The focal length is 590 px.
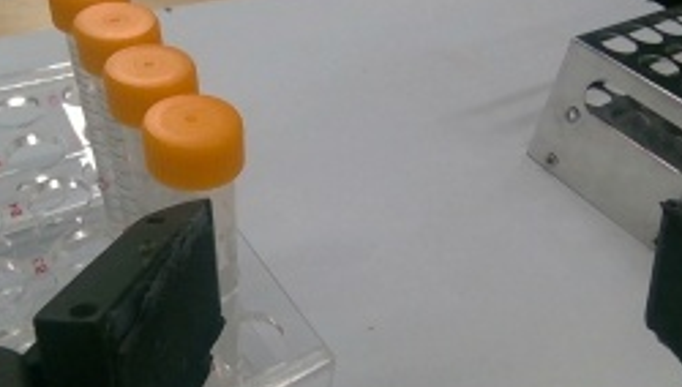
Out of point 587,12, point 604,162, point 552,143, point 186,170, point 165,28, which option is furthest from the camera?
point 587,12

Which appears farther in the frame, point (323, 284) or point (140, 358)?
point (323, 284)

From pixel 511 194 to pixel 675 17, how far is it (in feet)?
0.45

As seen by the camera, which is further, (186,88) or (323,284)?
(323,284)

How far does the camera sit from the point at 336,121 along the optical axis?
13.42 inches

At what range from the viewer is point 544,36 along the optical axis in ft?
1.47

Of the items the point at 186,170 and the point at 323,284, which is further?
the point at 323,284

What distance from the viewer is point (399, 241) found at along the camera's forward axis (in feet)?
0.90

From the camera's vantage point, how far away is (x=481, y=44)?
429 millimetres

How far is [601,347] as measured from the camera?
0.24 metres

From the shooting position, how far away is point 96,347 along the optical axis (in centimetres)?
6.4

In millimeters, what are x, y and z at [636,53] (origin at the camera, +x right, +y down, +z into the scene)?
(143, -68, 280)

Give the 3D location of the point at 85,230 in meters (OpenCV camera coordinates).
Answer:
(-0.072, 0.011, 0.172)

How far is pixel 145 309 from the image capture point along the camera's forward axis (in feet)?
0.23

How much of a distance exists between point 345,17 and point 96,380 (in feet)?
1.31

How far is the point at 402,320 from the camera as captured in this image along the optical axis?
24.2cm

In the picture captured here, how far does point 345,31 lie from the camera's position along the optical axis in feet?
1.39

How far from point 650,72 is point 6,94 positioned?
264 millimetres

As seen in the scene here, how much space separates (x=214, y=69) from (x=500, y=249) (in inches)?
8.01

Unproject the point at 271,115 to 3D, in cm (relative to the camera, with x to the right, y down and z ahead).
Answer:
(-3.8, -4.3, 33.9)

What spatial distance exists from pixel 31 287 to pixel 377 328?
129 millimetres

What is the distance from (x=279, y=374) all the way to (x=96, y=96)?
0.09 meters

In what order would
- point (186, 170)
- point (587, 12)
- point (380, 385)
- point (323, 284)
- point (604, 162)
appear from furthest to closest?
point (587, 12), point (604, 162), point (323, 284), point (380, 385), point (186, 170)
